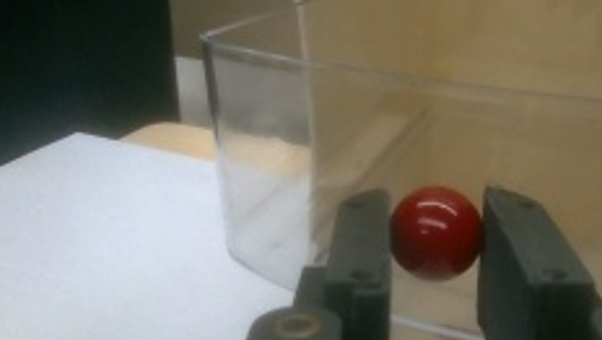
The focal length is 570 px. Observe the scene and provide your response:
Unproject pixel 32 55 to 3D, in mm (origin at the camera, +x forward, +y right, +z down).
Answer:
(1107, -477, -204)

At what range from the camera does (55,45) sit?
3.724 ft

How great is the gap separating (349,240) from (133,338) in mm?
226

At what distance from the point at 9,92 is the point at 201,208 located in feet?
2.75

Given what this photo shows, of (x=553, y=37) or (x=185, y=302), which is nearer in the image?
(x=553, y=37)

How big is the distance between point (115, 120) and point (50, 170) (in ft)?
2.79

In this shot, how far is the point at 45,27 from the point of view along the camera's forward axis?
43.89 inches

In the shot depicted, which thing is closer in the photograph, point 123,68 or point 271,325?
point 271,325

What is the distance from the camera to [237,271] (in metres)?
0.33

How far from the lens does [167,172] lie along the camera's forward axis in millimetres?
443

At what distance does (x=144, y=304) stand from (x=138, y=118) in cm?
105.4

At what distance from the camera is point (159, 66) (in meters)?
1.32

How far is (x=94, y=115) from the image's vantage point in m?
1.23

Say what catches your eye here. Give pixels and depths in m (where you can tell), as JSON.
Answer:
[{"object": "red ball knob", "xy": [434, 232], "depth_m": 0.099}, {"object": "clear drawer", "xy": [512, 133]}]

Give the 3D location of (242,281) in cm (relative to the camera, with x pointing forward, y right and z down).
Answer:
(31.9, -3.1, 6.2)

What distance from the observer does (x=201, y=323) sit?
0.29 meters

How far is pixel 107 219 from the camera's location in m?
0.38

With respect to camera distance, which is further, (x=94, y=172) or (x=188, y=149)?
(x=188, y=149)
